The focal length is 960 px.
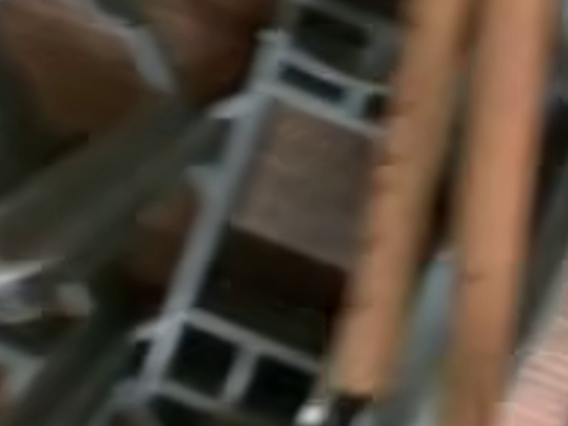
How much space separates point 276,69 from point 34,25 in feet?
0.184

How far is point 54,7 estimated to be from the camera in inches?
8.22

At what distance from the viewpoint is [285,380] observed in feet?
0.704

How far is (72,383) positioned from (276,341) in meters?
0.041

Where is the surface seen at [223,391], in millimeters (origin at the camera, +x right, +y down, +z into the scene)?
(-12, 39, 215)

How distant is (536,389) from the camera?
0.217 m

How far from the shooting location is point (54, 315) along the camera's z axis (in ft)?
0.748

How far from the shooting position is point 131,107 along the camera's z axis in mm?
213

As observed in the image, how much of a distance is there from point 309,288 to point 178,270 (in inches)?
1.14

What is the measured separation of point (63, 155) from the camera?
8.58 inches

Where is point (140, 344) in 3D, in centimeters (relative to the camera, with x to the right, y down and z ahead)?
(-3.0, 2.9, 21.7)

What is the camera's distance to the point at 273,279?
0.218 metres

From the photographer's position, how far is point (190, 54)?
20.7cm

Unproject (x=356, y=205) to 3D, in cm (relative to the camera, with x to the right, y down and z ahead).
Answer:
(1.6, -0.2, 20.8)

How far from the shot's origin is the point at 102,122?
0.216 metres
